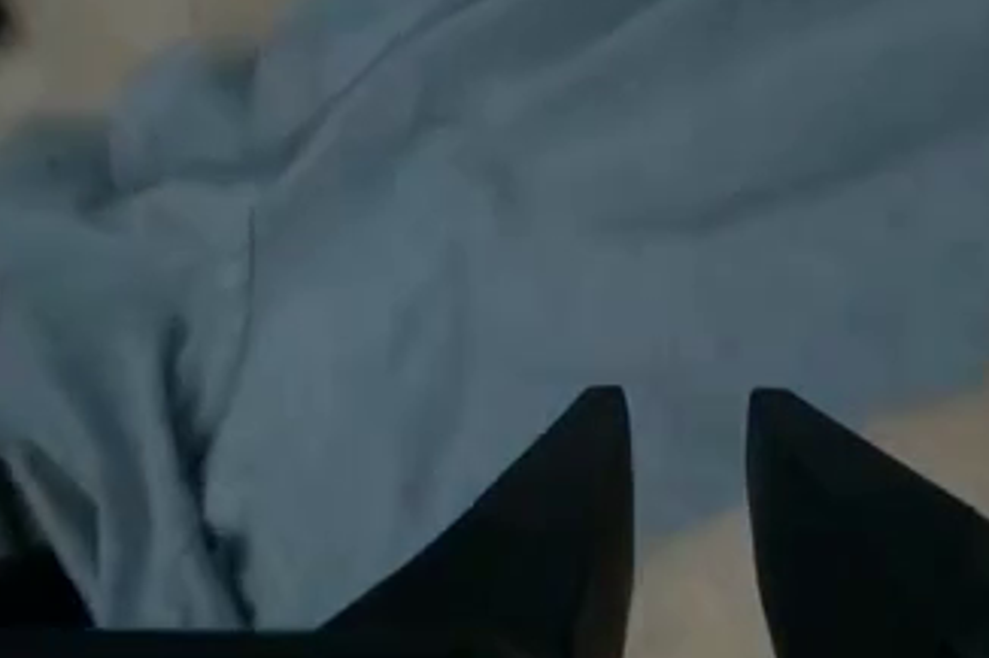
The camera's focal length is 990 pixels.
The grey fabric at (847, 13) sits 11.9 cm from the gripper's fingertips.
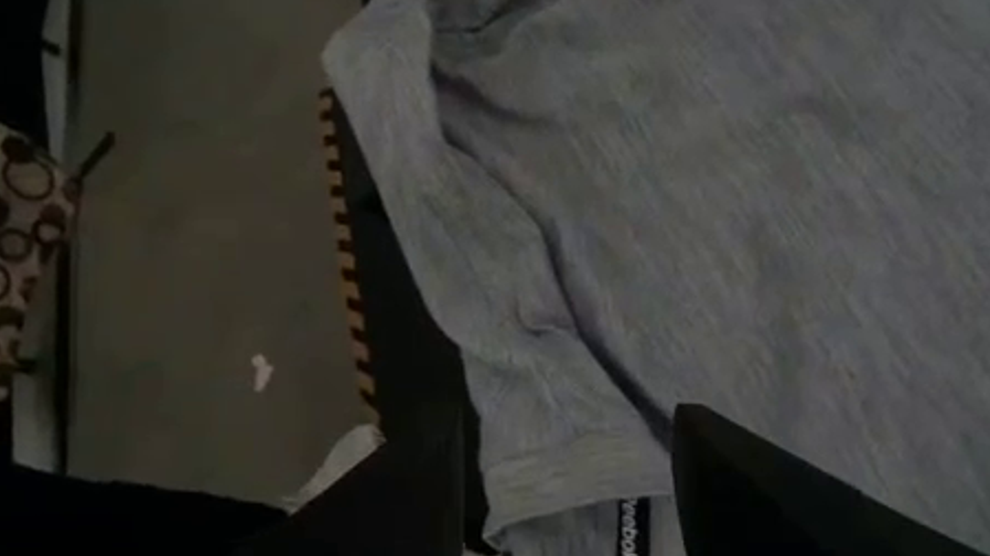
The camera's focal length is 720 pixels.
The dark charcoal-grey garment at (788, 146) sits 13.8 cm from the gripper's fingertips.
